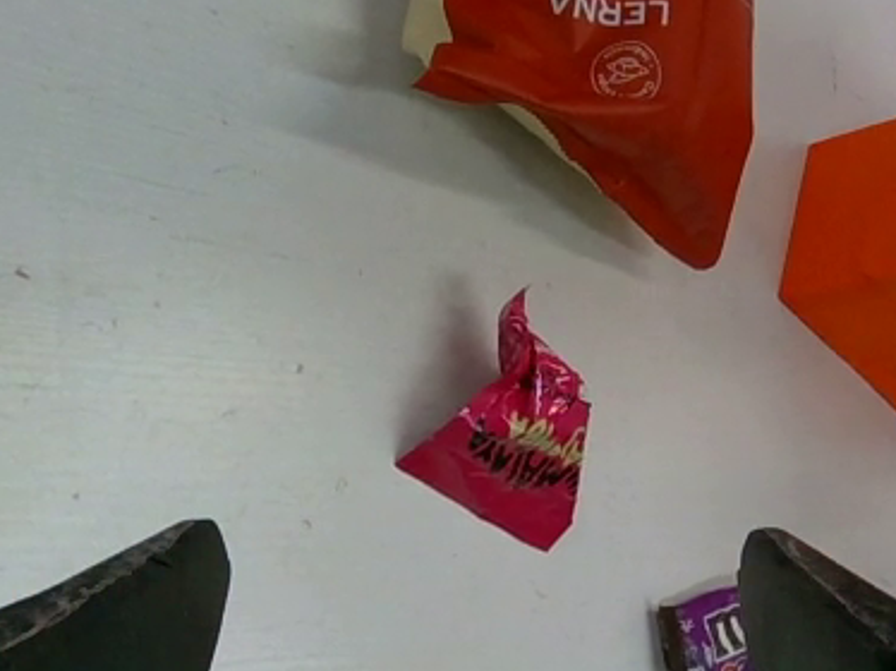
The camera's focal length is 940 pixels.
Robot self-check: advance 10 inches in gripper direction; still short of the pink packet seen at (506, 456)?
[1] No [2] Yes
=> 1
